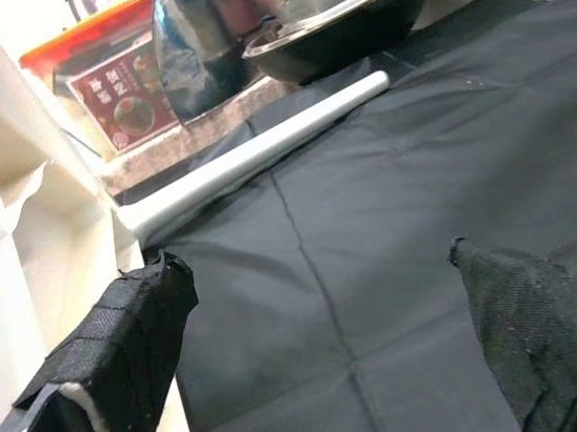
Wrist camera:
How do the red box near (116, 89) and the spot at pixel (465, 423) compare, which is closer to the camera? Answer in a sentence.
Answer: In this photo, of the red box near (116, 89) and the spot at pixel (465, 423), the one closer to the camera is the spot at pixel (465, 423).
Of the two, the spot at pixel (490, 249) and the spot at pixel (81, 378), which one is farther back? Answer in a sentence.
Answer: Out of the spot at pixel (490, 249) and the spot at pixel (81, 378), the one further from the camera is the spot at pixel (490, 249).
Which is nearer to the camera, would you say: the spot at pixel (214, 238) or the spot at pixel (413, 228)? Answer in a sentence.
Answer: In the depth comparison of the spot at pixel (214, 238) and the spot at pixel (413, 228), the closer one is the spot at pixel (413, 228).
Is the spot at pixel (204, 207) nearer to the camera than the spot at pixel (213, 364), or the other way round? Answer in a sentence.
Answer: Of the two, the spot at pixel (213, 364) and the spot at pixel (204, 207), the one nearest the camera is the spot at pixel (213, 364).
